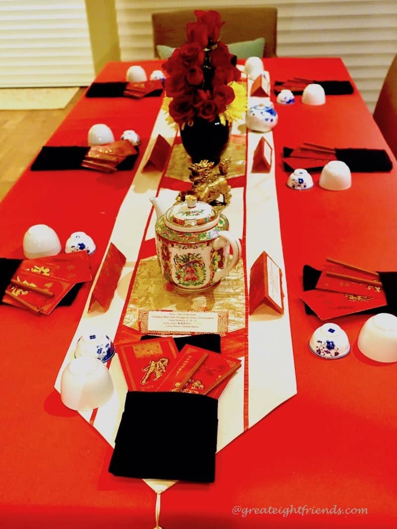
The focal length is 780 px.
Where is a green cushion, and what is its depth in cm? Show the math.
Pixel: (232, 48)
Endpoints: (158, 51), (263, 48)
Size in pixels = sqrt((263 - 158)**2 + (51 - 48)**2) = 105 px
True size ~ 51.7 cm
Depth = focal length * true size / size in pixels = 780 * 51.7 / 105 = 384.1 cm
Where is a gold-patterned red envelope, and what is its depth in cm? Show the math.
Pixel: (61, 266)
Endpoints: (20, 265), (90, 267)
Size in pixels = sqrt((90 - 20)**2 + (267 - 265)**2) = 70 px
True size ~ 16.6 cm
Depth = focal length * true size / size in pixels = 780 * 16.6 / 70 = 185.0 cm
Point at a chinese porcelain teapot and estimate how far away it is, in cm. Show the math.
Pixel: (193, 244)
Endpoints: (158, 198), (214, 284)
Size in pixels = sqrt((214 - 158)**2 + (284 - 198)**2) = 103 px
True size ~ 22.3 cm
Depth = focal length * true size / size in pixels = 780 * 22.3 / 103 = 168.9 cm
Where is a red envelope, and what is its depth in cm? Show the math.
Pixel: (338, 303)
Endpoints: (300, 298), (384, 304)
Size in pixels = sqrt((384 - 300)**2 + (304 - 298)**2) = 84 px
True size ~ 18.3 cm
Depth = focal length * true size / size in pixels = 780 * 18.3 / 84 = 169.9 cm
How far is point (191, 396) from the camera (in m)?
1.497
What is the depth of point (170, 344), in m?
1.624
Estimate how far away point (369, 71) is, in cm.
482.9
